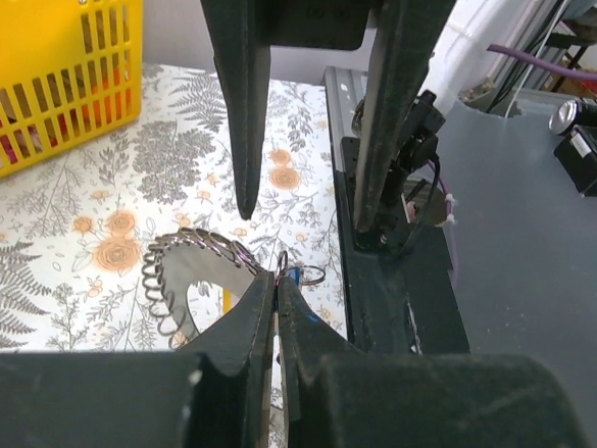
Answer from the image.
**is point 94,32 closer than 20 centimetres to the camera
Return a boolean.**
False

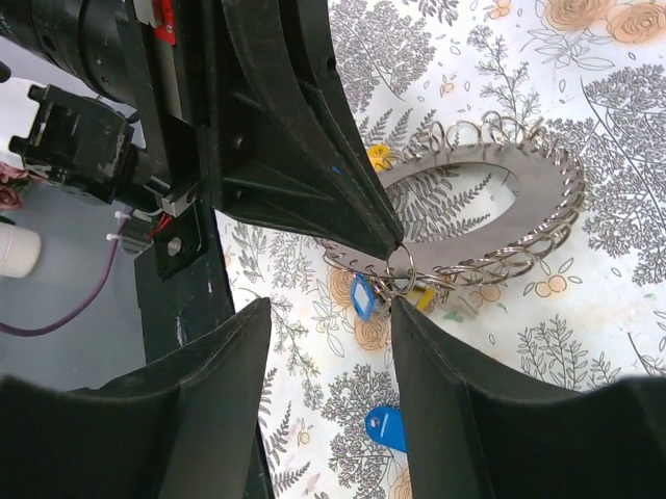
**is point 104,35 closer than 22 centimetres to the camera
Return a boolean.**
True

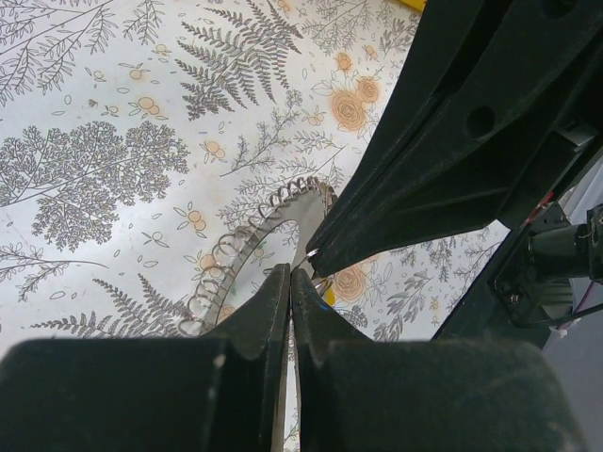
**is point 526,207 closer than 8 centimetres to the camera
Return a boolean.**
False

